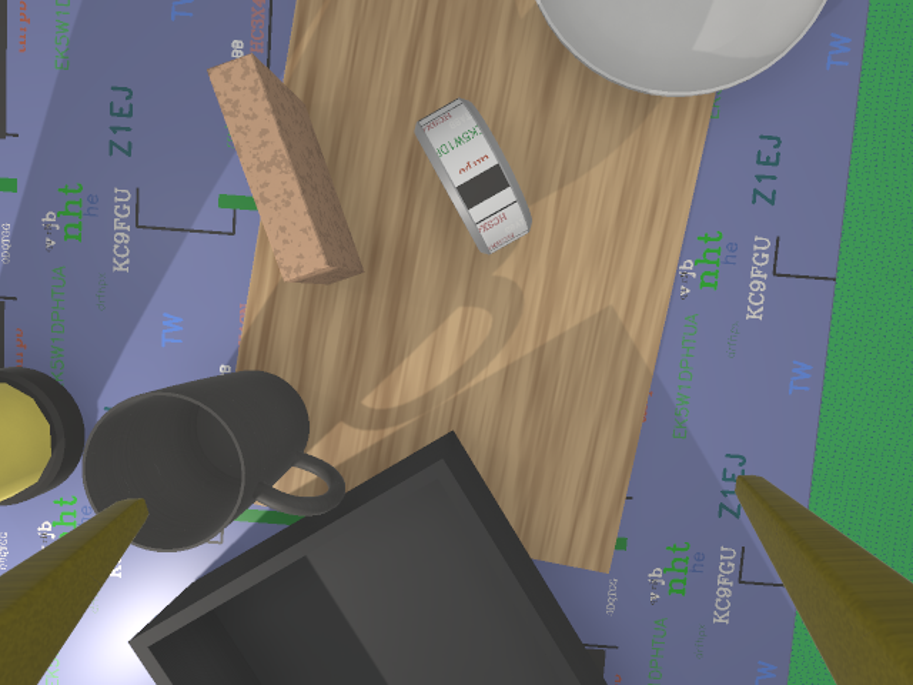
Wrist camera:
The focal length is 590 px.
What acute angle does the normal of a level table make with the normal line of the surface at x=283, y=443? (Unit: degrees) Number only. 88
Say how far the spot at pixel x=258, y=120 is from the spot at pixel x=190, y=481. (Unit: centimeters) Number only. 22.2
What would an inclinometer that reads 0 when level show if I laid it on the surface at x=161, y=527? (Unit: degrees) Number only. 90
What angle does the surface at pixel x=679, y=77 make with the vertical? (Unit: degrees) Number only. 69
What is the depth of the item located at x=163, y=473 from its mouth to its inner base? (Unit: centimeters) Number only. 10.3
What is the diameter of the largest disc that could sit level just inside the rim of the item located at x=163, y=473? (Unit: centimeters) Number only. 7.8
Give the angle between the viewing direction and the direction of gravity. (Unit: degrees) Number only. 6
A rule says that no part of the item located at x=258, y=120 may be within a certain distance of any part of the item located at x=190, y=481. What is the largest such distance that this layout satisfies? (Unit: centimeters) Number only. 6.9
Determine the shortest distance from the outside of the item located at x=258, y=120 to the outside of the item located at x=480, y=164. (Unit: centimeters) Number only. 6.3
